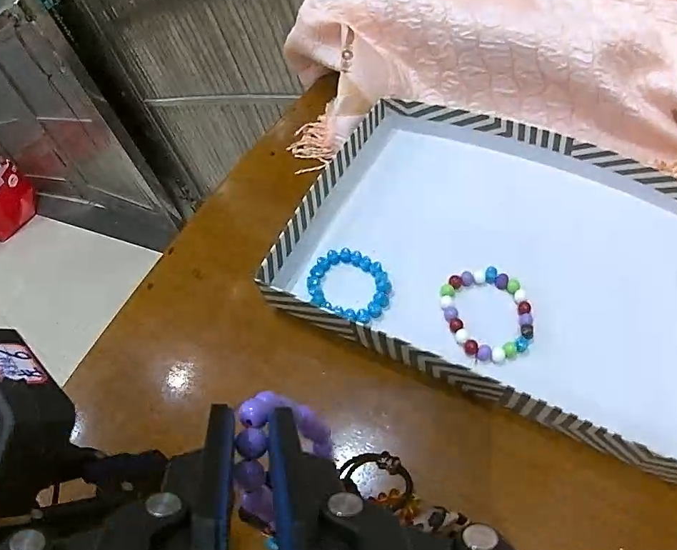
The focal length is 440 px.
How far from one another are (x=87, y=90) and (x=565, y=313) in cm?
133.6

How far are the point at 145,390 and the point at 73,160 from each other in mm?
1727

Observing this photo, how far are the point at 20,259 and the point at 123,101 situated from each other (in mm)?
1305

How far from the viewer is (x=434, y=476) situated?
0.235m

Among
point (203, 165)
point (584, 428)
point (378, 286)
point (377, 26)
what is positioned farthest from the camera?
point (203, 165)

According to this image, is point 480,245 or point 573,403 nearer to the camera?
point 573,403

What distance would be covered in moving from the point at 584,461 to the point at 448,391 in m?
0.102

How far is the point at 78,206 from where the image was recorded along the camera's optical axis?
1981mm

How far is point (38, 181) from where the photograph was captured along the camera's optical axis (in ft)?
6.866

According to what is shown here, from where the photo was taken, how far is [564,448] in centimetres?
22.7

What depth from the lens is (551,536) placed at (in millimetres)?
197

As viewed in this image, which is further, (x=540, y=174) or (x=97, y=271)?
(x=97, y=271)

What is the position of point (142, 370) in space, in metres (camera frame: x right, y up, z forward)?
(-0.154, -0.076, 0.316)

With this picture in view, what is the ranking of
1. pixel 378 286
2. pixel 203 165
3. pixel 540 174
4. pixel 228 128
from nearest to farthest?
pixel 378 286 < pixel 540 174 < pixel 228 128 < pixel 203 165

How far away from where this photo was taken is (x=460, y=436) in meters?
0.246

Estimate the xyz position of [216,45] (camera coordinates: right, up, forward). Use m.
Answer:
(-0.260, 0.547, 0.901)

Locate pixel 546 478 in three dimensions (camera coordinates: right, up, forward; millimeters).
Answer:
(130, -114, 219)

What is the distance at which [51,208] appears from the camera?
206.5 cm

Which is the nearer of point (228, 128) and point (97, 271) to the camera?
point (228, 128)

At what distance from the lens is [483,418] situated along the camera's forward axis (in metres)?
0.250

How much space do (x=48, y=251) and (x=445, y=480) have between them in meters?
2.215

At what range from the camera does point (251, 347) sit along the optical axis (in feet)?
1.022

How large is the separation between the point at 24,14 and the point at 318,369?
1.264 m
